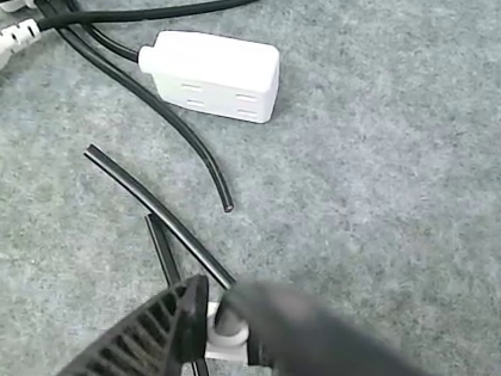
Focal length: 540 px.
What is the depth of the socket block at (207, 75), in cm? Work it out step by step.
Actual size ~ 3.3 cm
Endpoints: (201, 111), (215, 35)
Size in pixels = sqrt((215 - 201)**2 + (111 - 35)**2) = 77 px
Distance from the camera = focal length * actual size / size in pixels = 540 * 3.3 / 77 = 23.1 cm
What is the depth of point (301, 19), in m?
0.258
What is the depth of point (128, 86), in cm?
23.6
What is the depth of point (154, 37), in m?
0.250
